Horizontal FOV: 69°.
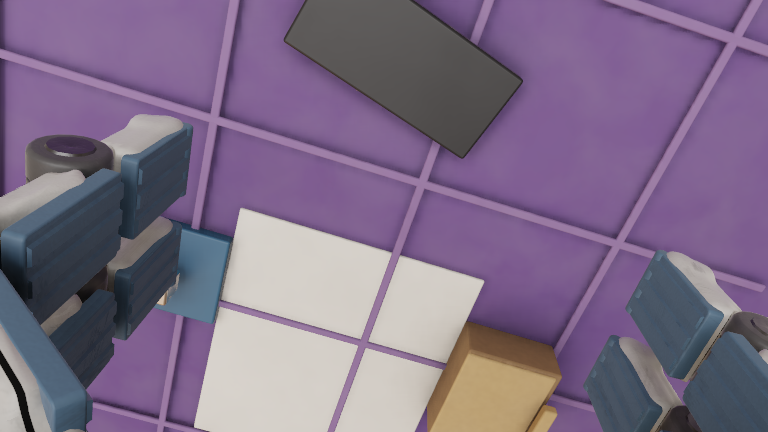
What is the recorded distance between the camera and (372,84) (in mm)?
327

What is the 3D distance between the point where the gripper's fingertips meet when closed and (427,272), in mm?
249

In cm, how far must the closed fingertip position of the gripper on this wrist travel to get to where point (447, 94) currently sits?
20.2

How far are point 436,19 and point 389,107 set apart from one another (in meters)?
0.057

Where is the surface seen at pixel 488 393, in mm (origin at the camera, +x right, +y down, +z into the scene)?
(75, 127, 397)

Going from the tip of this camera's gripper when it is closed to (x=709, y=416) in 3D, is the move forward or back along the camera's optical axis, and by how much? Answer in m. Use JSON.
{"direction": "back", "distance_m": 0.040}

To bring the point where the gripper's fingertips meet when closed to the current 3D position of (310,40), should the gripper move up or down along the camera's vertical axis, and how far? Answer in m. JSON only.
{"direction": "up", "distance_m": 0.114}

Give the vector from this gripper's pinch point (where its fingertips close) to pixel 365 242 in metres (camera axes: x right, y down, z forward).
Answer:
(-0.019, 0.005, 0.242)

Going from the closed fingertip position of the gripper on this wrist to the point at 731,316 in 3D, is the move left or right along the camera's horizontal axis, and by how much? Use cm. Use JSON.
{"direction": "right", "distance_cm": 7.0}

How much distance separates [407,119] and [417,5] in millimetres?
65

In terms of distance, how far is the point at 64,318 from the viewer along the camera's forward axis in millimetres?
106

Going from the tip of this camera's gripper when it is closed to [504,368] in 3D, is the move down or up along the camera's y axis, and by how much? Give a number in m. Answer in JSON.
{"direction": "down", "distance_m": 0.093}

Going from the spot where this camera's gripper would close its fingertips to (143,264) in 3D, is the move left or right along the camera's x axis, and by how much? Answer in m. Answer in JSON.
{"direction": "left", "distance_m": 0.061}

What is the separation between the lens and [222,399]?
1.511 ft

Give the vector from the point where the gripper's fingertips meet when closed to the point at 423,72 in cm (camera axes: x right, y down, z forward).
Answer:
(1.7, -9.7, 17.4)

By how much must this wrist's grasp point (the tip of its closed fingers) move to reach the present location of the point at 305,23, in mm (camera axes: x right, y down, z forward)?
(-50, -122, 164)

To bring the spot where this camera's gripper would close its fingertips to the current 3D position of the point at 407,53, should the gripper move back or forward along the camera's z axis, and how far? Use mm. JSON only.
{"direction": "forward", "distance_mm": 170}

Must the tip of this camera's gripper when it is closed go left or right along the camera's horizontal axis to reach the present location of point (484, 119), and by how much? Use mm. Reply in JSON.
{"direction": "right", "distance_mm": 55}

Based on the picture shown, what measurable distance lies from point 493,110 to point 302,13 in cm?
12.4

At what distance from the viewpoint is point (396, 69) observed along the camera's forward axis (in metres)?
0.323
